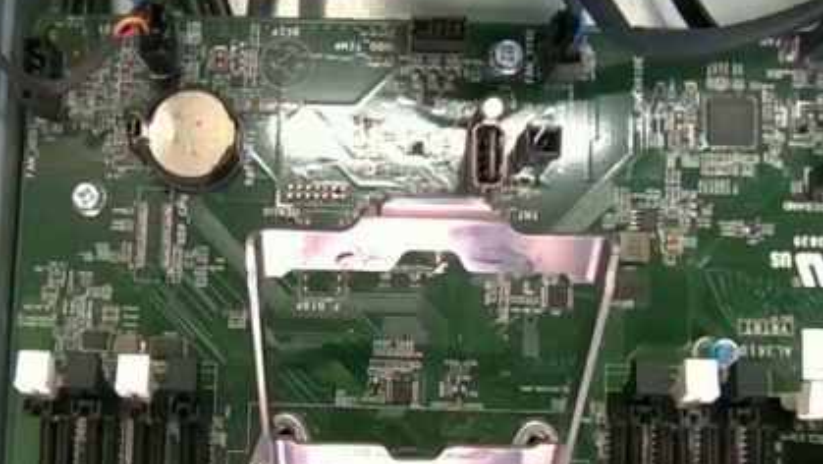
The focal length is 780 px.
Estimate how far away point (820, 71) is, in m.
0.179
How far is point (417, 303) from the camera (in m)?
0.175
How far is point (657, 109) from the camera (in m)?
0.178
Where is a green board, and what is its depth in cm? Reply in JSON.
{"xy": [692, 162], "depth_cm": 17.7}
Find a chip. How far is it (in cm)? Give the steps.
Position in the image: (731, 126)
Edges: (706, 121), (757, 121)
Size in the image = 757 - 706 = 51 px
Real size ≈ 1.2 cm
Depth = focal length · real size / size in the image = 780 · 1.2 / 51 = 18.4 cm
